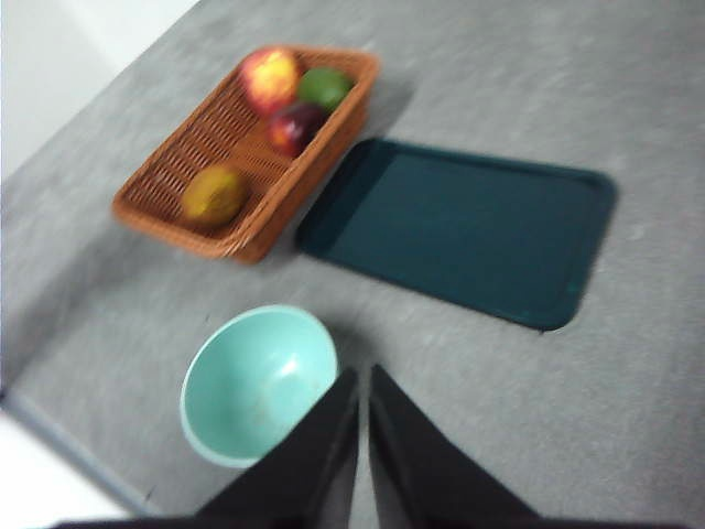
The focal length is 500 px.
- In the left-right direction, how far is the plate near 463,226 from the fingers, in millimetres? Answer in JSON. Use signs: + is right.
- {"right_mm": 92}
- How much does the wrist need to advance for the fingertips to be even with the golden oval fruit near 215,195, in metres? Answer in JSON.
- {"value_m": 0.387}
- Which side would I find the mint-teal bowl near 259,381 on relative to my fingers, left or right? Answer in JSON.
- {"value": "left"}
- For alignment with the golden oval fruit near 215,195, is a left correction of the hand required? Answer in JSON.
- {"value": true}
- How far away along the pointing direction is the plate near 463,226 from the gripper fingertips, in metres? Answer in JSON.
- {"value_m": 0.328}
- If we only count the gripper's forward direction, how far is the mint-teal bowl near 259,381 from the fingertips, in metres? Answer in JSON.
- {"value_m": 0.246}
